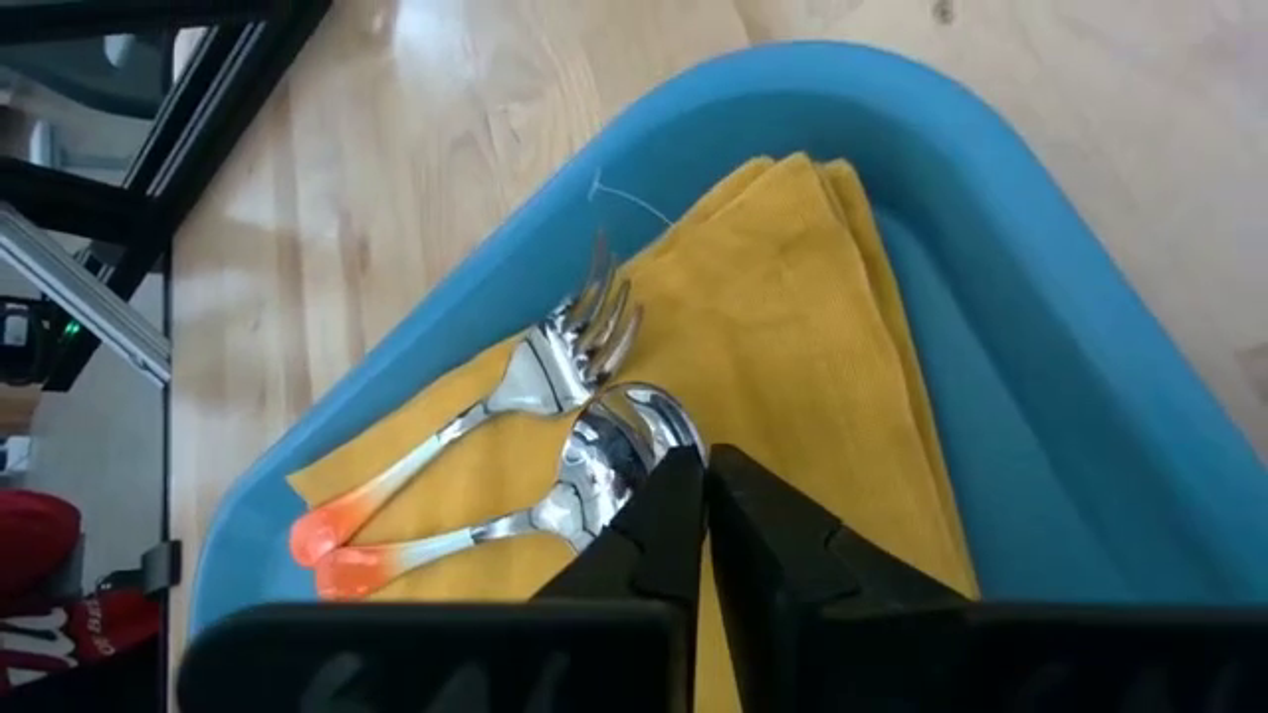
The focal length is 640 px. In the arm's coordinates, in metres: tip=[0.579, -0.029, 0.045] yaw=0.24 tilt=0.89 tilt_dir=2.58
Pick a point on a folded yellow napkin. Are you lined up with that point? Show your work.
Folded yellow napkin: pixel (795, 357)
Spot straight below the gripper: (794, 477)
Error right in the picture ≈ 0.012 m
Error up in the picture ≈ 0.020 m
Picture right, in the arm's axes = (cos(yaw), sin(yaw)) = (cos(0.24), sin(0.24)) = (0.971, 0.238)
Picture up, in the arm's axes = (-sin(yaw), cos(yaw)) = (-0.238, 0.971)
Move = error right * picture right + error up * picture up = 0.012 * (0.971, 0.238) + 0.020 * (-0.238, 0.971) = (0.007, 0.022) m
New position = tip + move = (0.579, -0.029) + (0.007, 0.022) = (0.586, -0.007) m
Distance to move = sqrt(0.007^2 + 0.022^2) = 0.023 m
Lined up (within 0.02 m)? 0.023 >= 0.02, so no
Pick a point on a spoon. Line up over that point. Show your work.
Spoon: pixel (603, 454)
Spot straight below the gripper: (794, 477)
Error right in the picture ≈ -0.029 m
Error up in the picture ≈ 0.004 m
Picture right, in the arm's axes = (cos(yaw), sin(yaw)) = (cos(0.24), sin(0.24)) = (0.971, 0.238)
Picture up, in the arm's axes = (-sin(yaw), cos(yaw)) = (-0.238, 0.971)
Move = error right * picture right + error up * picture up = -0.029 * (0.971, 0.238) + 0.004 * (-0.238, 0.971) = (-0.029, -0.003) m
New position = tip + move = (0.579, -0.029) + (-0.029, -0.003) = (0.550, -0.032) m
Distance to move = sqrt((-0.029)^2 + (-0.003)^2) = 0.029 m
Already lined up (within 0.02 m)? 0.029 >= 0.02, so no
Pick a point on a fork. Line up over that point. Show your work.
Fork: pixel (565, 339)
Spot straight below the gripper: (794, 477)
Error right in the picture ≈ -0.048 m
Error up in the picture ≈ 0.033 m
Picture right, in the arm's axes = (cos(yaw), sin(yaw)) = (cos(0.24), sin(0.24)) = (0.971, 0.238)
Picture up, in the arm's axes = (-sin(yaw), cos(yaw)) = (-0.238, 0.971)
Move = error right * picture right + error up * picture up = -0.048 * (0.971, 0.238) + 0.033 * (-0.238, 0.971) = (-0.054, 0.021) m
New position = tip + move = (0.579, -0.029) + (-0.054, 0.021) = (0.525, -0.008) m
Distance to move = sqrt((-0.054)^2 + 0.021^2) = 0.058 m
Already lined up (within 0.02 m)? 0.058 >= 0.02, so no
